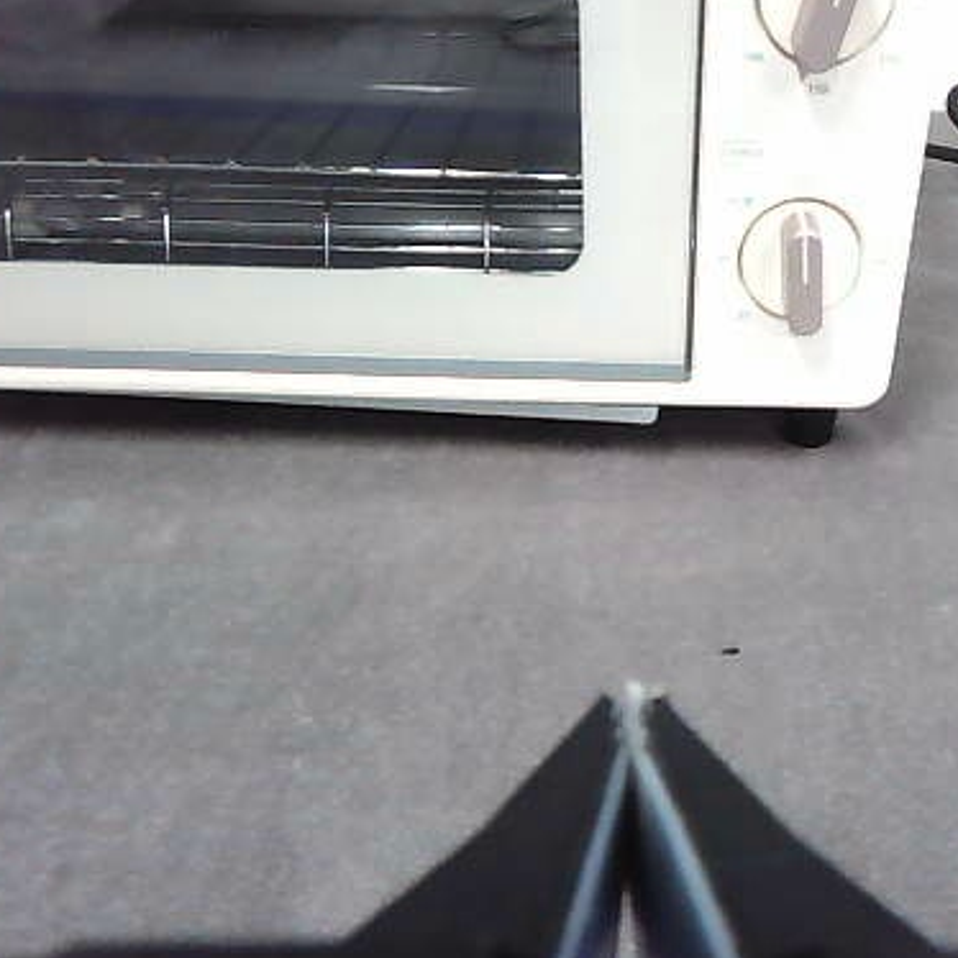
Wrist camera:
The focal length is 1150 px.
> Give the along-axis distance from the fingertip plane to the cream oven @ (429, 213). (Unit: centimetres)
23.6
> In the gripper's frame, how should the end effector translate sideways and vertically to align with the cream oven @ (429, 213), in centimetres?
6.2 left and 2.7 up
